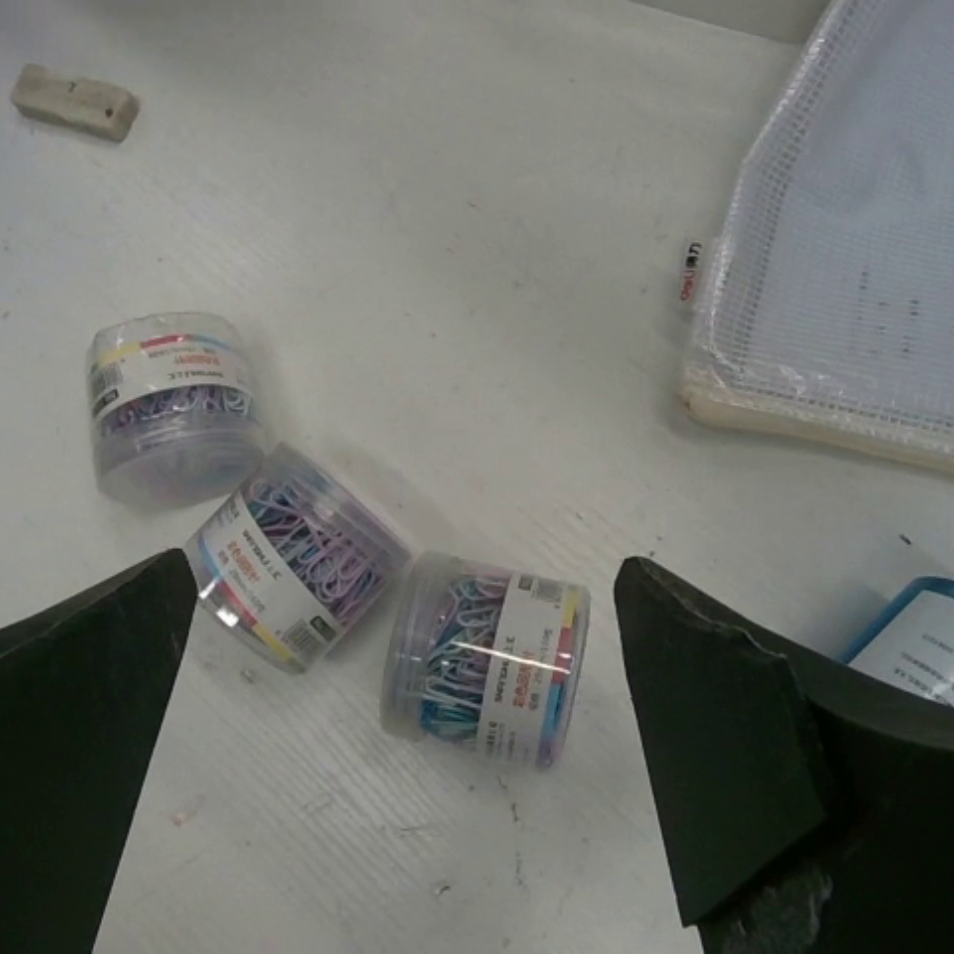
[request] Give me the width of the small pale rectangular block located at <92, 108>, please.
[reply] ~2.2cm
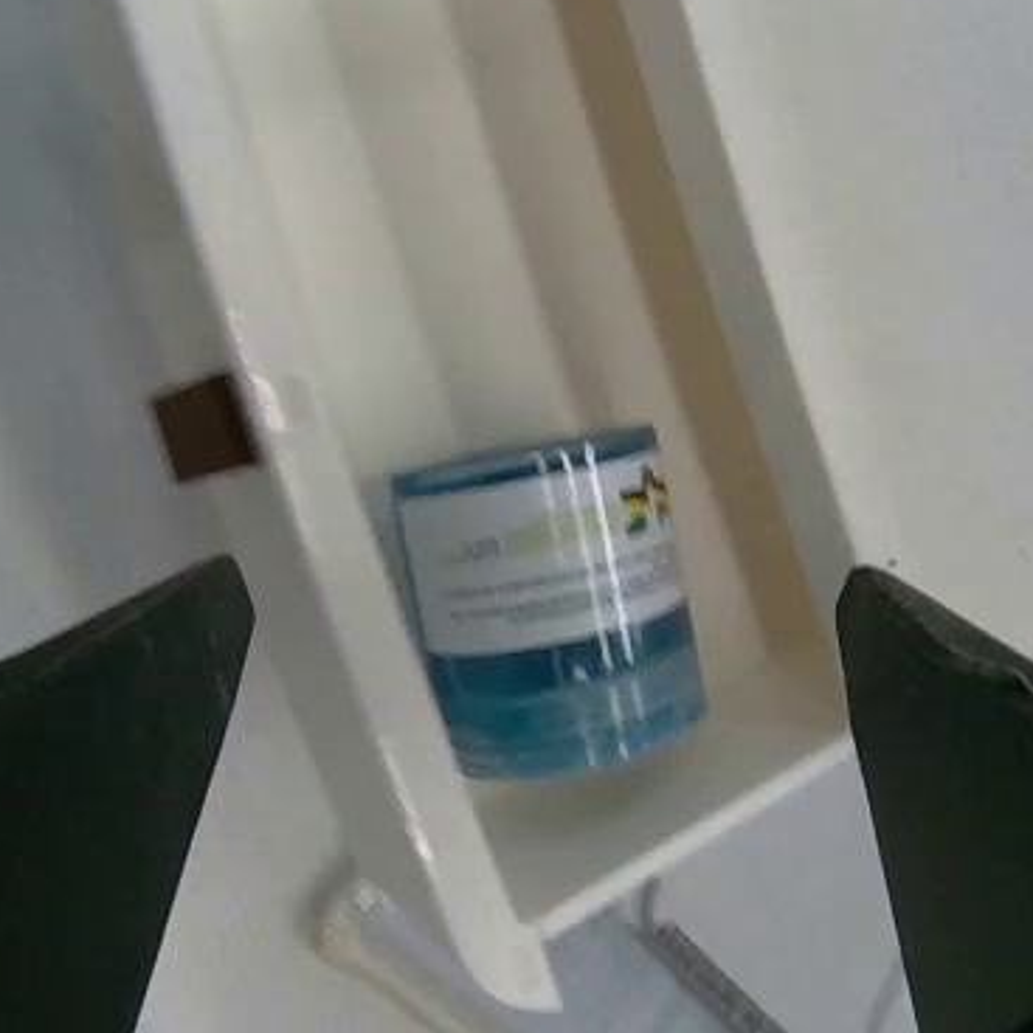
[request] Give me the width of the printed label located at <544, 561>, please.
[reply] ~3.4cm
